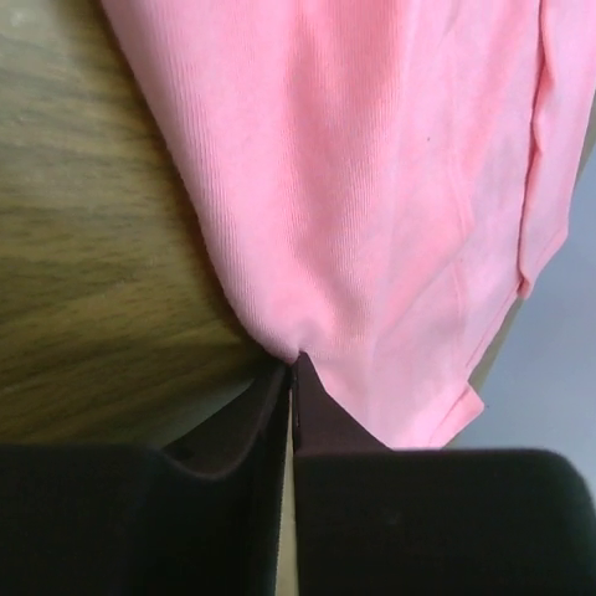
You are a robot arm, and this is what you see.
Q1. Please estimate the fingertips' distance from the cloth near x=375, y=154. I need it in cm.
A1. Looks like 6.4 centimetres.

